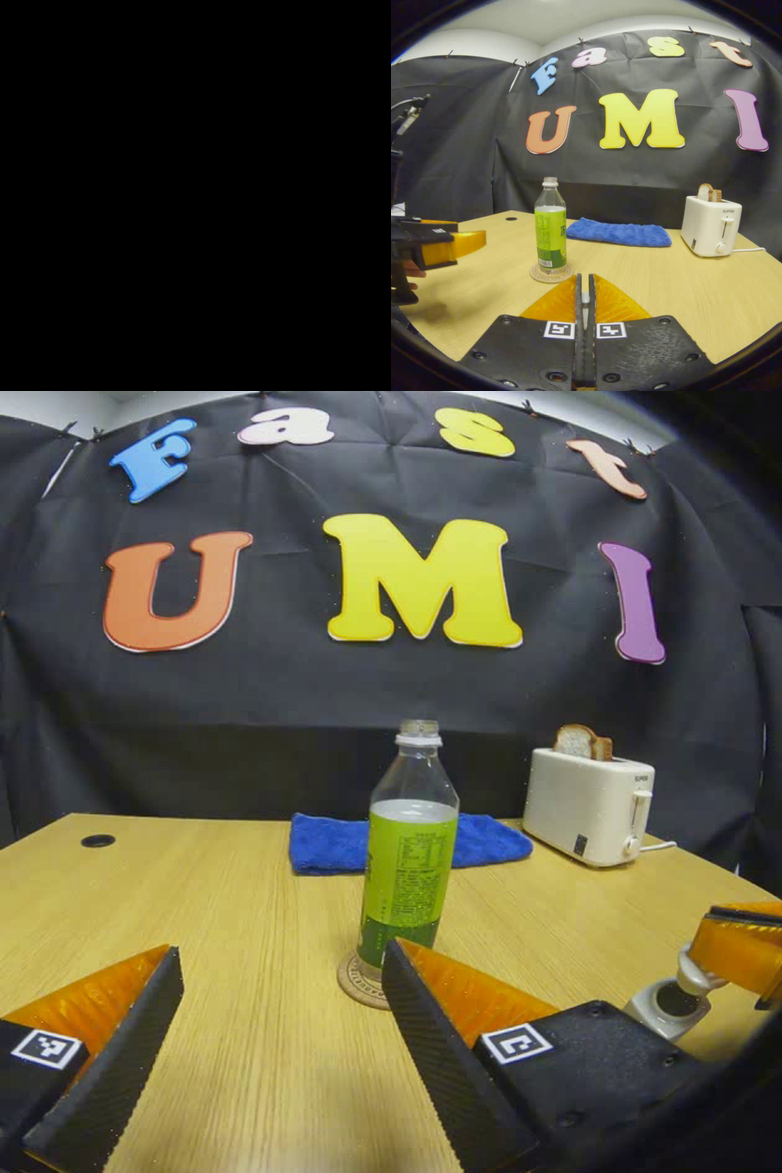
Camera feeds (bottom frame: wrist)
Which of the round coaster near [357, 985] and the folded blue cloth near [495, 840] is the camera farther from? The folded blue cloth
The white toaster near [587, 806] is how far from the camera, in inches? 19.9 inches
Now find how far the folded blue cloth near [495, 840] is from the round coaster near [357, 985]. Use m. 0.333 meters
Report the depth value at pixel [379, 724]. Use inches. 24.9 inches
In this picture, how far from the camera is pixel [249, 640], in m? 0.578 meters
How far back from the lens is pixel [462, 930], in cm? 34.3 centimeters
